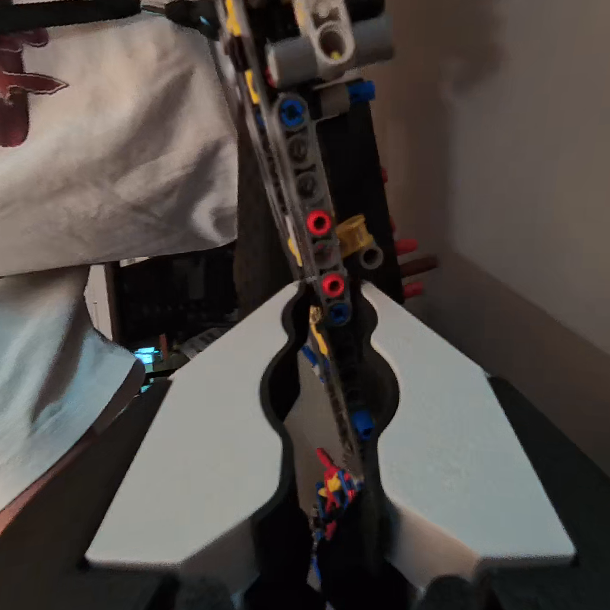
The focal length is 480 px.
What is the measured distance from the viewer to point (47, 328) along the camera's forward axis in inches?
14.62

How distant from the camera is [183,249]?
46.8 centimetres

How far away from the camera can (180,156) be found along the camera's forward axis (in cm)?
39.3

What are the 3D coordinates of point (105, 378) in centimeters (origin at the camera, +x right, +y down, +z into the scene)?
(-15.7, 6.0, 38.7)

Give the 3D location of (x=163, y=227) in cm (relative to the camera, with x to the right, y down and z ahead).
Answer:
(-12.0, -6.5, 42.6)

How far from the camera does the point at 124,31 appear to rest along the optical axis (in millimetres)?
351

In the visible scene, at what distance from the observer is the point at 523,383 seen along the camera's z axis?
13.1 centimetres

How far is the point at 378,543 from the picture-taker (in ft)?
0.251

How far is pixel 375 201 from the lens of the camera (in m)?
0.132

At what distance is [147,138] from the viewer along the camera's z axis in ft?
1.232

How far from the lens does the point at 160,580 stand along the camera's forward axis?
6.1 cm

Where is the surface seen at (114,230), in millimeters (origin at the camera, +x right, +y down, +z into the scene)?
(-151, -58, 400)
